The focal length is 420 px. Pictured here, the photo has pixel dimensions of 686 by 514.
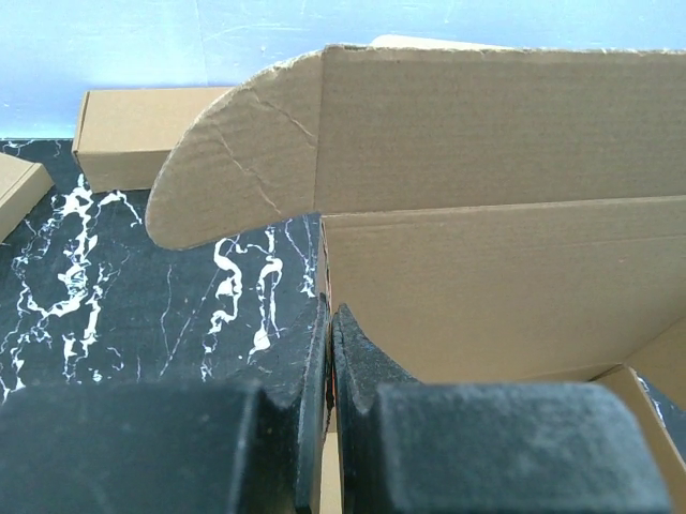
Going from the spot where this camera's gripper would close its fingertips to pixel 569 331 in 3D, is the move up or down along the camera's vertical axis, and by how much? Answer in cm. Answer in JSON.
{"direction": "down", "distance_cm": 2.5}

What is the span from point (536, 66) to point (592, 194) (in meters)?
0.069

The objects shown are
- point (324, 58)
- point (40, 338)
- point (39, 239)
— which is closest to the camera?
point (324, 58)

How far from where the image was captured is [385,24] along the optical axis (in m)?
0.439

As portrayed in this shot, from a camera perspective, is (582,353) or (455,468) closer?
(455,468)

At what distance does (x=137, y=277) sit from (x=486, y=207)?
33.6 centimetres

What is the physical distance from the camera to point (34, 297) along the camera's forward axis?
0.366 metres

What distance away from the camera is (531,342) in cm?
26.3

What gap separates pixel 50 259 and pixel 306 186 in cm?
36.7

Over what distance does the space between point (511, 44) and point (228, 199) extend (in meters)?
0.491

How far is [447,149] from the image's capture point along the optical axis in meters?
0.125

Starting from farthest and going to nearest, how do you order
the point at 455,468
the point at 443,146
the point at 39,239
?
the point at 39,239
the point at 443,146
the point at 455,468

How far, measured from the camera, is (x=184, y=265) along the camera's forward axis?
0.398m

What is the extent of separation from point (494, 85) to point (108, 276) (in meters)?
0.376

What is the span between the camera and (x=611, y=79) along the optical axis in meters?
0.115

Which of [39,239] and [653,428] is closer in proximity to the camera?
[653,428]

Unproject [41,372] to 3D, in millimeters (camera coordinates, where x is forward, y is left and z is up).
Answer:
(334, 237, -91)

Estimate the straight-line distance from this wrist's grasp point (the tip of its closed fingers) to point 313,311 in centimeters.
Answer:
1.8

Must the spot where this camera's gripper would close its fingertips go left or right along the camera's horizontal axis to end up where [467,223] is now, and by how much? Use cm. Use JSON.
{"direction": "right", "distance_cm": 5.1}

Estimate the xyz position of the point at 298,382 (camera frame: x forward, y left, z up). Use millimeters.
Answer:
(77, 7, -22)

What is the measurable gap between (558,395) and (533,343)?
26.0 centimetres

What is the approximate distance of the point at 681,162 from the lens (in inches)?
5.84

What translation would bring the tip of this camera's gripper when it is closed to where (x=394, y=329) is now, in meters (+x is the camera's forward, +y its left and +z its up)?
(0.068, -0.033, -0.017)

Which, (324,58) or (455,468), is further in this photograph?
(324,58)

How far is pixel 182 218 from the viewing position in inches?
4.75

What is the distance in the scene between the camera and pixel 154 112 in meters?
0.430

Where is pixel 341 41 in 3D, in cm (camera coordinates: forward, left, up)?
(44.7, -0.7, 23.4)
